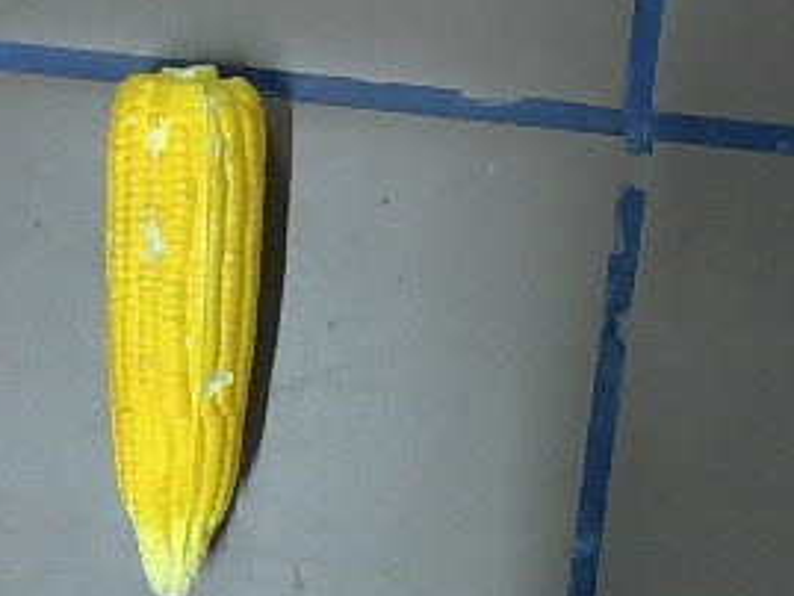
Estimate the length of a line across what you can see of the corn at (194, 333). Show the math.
Physical size ≈ 4.9 cm
Endpoints: (109, 330), (256, 336)
Apparent size = √((256 − 109)² + (336 − 330)²) = 147 px
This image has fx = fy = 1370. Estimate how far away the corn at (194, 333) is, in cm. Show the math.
Depth = focal length × physical size / apparent size = 1370 × 4.9 / 147 = 45.7 cm
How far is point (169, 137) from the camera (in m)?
0.441
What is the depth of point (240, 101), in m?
0.453
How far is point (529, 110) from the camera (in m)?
0.480
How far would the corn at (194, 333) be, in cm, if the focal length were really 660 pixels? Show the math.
Depth = focal length × physical size / apparent size = 660 × 4.9 / 147 = 22.0 cm
